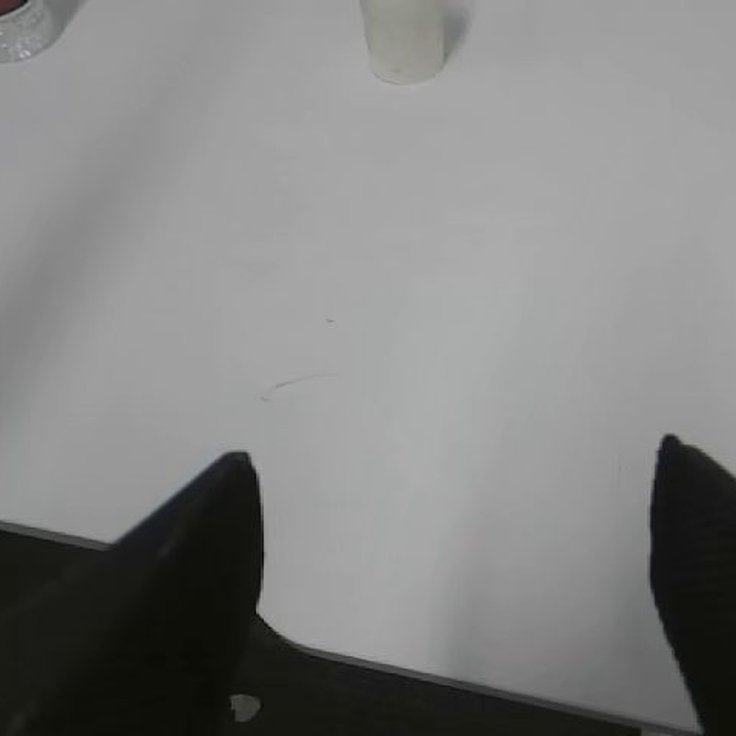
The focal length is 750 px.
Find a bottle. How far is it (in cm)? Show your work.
Position in the image: (404, 29)
Edge pixels: (367, 42), (443, 42)
Span in the image = 443 - 367 = 76 px
Actual span ≈ 5.2 cm
Depth = focal length × actual span / span in the image = 750 × 5.2 / 76 = 51.3 cm
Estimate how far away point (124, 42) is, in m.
0.569
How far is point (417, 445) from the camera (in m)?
0.371
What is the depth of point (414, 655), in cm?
31.6
